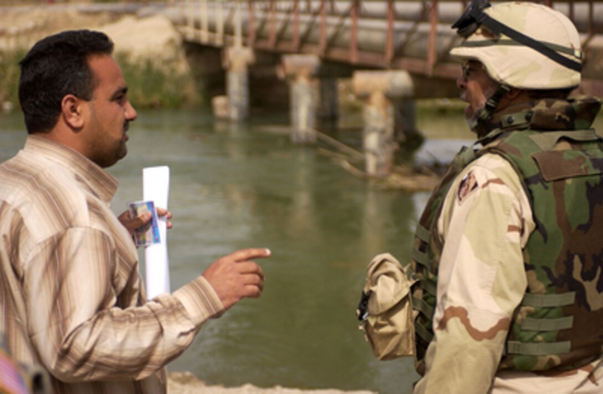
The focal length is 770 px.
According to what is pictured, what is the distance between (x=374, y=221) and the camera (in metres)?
9.09

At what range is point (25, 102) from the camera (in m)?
2.01

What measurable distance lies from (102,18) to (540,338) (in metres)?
30.4

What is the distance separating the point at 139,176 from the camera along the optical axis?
11727mm

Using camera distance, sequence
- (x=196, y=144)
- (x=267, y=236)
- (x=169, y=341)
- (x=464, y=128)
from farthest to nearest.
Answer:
(x=464, y=128) > (x=196, y=144) > (x=267, y=236) > (x=169, y=341)

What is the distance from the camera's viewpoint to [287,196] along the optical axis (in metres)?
10.5

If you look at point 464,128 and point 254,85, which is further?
point 254,85

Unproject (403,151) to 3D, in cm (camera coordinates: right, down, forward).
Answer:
(199, -88, 1497)

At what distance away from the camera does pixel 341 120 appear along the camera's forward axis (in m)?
20.9

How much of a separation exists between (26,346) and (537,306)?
1.30 m

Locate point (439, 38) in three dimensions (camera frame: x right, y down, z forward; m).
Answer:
(1.81, -2.09, 10.13)

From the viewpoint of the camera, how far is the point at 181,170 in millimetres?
12445

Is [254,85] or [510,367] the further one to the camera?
[254,85]

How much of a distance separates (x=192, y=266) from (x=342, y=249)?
1564mm

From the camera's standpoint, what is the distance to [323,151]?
13.8 meters

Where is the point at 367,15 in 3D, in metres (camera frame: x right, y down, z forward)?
(1.29, -3.53, 14.95)

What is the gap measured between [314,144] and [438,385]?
43.0 ft

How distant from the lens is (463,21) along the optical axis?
2281 millimetres

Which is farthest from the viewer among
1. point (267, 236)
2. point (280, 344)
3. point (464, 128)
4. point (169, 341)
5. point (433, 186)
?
point (464, 128)

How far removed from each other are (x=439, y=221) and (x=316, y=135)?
13.7m

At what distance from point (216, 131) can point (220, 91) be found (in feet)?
24.8

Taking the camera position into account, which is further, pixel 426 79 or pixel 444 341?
pixel 426 79

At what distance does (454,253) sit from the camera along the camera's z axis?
204cm
